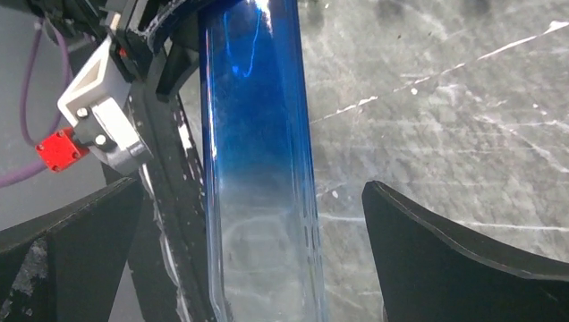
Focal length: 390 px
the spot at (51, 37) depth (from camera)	49.8 centimetres
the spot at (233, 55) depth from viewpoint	20.9 centimetres
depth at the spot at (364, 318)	41.7 centimetres
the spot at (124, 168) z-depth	23.8 centimetres
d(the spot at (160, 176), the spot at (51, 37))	25.3 centimetres
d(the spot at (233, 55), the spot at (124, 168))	10.0 centimetres
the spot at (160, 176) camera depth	45.9 centimetres
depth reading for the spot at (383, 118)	43.4 centimetres
